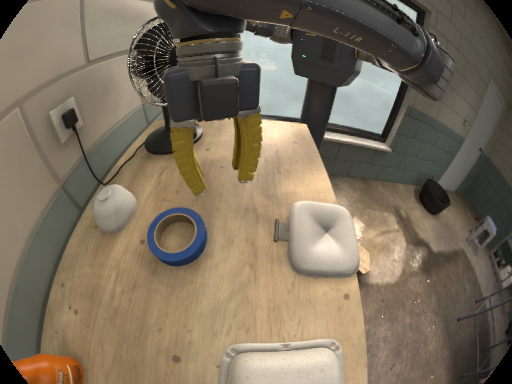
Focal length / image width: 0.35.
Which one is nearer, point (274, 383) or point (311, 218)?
point (274, 383)

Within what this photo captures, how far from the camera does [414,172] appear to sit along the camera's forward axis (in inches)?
67.63

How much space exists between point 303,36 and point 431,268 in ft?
7.077

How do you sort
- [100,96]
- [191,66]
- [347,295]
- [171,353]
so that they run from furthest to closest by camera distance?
[100,96], [347,295], [171,353], [191,66]

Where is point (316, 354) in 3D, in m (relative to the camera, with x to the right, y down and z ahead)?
(0.084, 0.225, 0.166)

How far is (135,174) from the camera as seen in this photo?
16.54 inches

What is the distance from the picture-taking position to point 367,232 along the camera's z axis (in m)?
1.366

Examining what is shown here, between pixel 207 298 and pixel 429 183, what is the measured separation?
114.03 inches

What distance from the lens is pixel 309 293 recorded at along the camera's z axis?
9.93 inches

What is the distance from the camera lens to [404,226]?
4.618ft

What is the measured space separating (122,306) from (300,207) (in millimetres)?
391

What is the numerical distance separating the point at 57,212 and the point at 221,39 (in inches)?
18.89

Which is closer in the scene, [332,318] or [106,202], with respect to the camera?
[332,318]

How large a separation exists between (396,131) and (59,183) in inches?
89.57

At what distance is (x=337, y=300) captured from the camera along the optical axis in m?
0.241

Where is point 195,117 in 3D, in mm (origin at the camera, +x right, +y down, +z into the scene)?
(-57, -70, 153)

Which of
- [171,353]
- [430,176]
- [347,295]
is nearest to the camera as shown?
[171,353]

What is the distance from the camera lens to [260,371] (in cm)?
14.4

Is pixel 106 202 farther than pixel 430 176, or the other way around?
pixel 430 176

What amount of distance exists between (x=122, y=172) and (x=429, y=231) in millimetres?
2630

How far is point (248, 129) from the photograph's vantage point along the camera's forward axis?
19.0 centimetres

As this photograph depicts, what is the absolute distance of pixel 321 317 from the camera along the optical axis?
22.3cm

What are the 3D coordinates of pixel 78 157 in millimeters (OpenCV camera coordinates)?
(-454, -88, 292)
